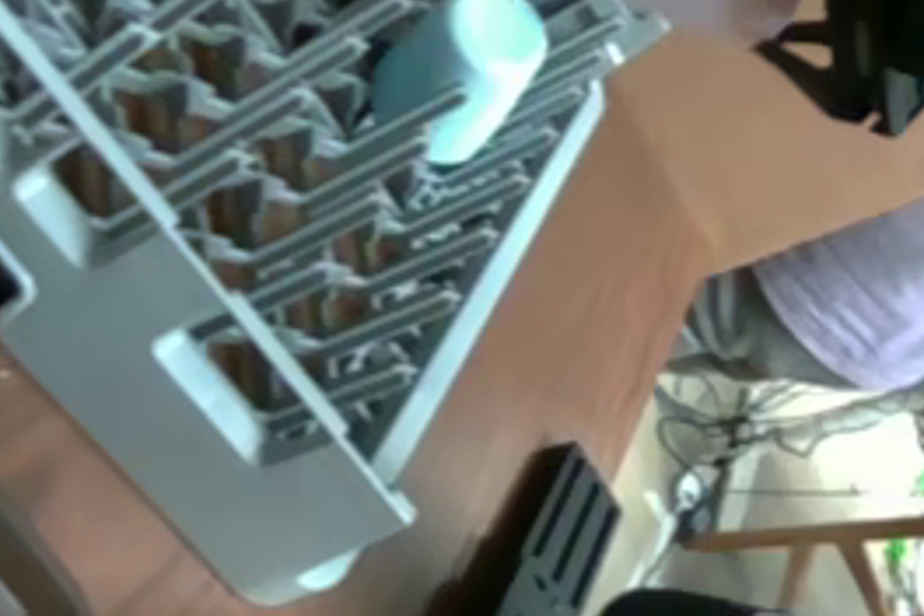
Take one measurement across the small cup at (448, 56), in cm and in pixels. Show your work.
Physical size ≈ 6.3 cm
Opposite edges: (416, 24), (505, 113)
Apparent size = sqrt((505 - 416)^2 + (113 - 24)^2) = 126 px
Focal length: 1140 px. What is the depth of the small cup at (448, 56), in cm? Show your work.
Distance = focal length * physical size / apparent size = 1140 * 6.3 / 126 = 57.0 cm
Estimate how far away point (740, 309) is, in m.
1.131
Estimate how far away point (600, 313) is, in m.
0.800
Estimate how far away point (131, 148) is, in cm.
47.6
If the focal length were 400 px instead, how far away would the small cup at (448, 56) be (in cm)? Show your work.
Distance = focal length * physical size / apparent size = 400 * 6.3 / 126 = 20.0 cm
